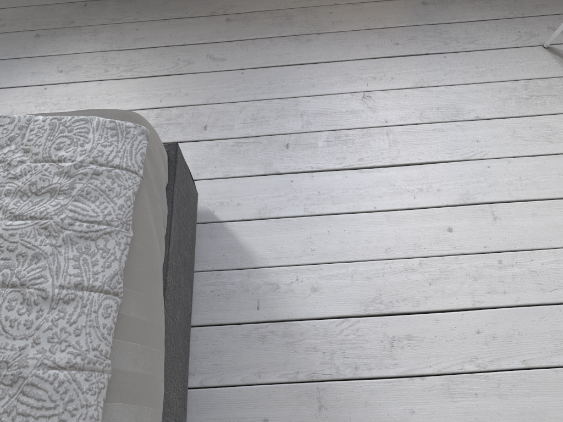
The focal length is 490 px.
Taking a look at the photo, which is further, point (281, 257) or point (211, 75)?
point (211, 75)

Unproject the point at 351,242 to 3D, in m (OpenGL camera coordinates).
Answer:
(0.22, -0.11, -1.54)

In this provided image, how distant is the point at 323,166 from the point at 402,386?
0.75 m

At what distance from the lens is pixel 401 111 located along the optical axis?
1.79m

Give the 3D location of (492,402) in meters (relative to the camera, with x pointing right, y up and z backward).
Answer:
(0.55, -0.51, -1.28)

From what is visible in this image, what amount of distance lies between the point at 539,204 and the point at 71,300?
55.1 inches

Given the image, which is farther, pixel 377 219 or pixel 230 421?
pixel 377 219

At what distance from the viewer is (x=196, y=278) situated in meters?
1.51

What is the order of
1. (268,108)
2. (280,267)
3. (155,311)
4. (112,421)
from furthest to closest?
1. (268,108)
2. (280,267)
3. (155,311)
4. (112,421)

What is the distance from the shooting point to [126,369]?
2.93ft

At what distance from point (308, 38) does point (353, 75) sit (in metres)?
0.28

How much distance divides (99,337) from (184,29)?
5.24 ft

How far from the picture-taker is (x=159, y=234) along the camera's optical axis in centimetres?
113

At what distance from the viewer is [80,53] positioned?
207cm

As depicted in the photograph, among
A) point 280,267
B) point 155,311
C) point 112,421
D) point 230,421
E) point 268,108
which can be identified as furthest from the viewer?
point 268,108

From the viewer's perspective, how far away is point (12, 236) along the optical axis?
928 mm

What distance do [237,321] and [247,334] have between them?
0.16 feet

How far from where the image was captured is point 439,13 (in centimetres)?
205

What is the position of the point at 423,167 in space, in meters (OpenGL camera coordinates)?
(0.48, 0.14, -1.66)

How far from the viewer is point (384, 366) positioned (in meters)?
1.34

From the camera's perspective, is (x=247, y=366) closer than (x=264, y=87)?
Yes

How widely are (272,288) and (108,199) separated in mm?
636

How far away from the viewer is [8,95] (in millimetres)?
1968
